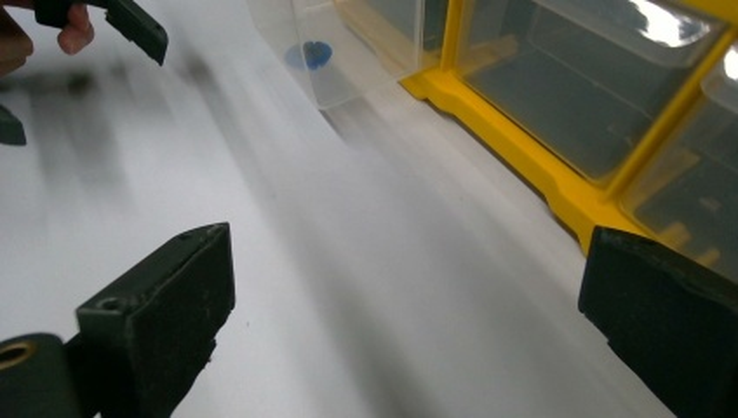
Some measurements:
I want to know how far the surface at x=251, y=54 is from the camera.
Around 0.303 metres.
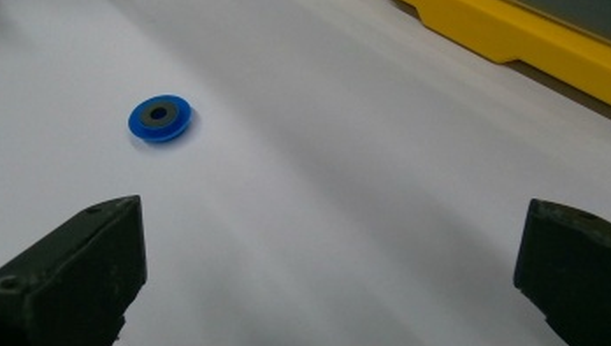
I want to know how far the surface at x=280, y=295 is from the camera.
Around 0.135 metres.
